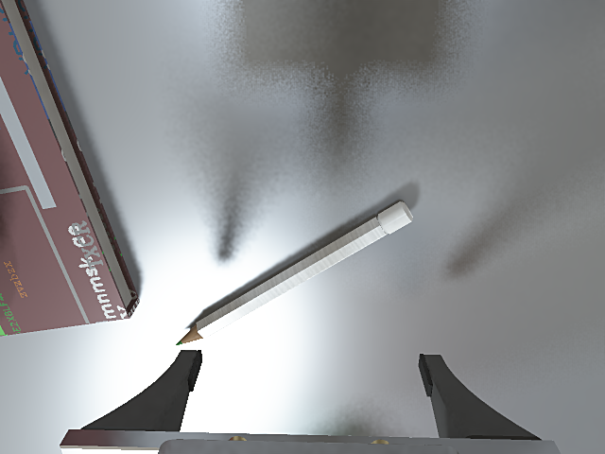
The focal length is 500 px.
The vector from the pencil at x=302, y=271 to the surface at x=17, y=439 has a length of 16.0cm.
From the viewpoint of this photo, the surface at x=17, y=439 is 22.7cm away.
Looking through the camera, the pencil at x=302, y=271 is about 17.4cm away.
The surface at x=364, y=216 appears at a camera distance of 17.2cm.
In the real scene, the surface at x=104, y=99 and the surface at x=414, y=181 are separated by 10.3cm, point to point.
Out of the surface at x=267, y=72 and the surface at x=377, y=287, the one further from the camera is the surface at x=377, y=287.
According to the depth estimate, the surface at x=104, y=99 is 15.8cm from the camera.
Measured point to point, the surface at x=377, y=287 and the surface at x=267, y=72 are 8.5cm apart.
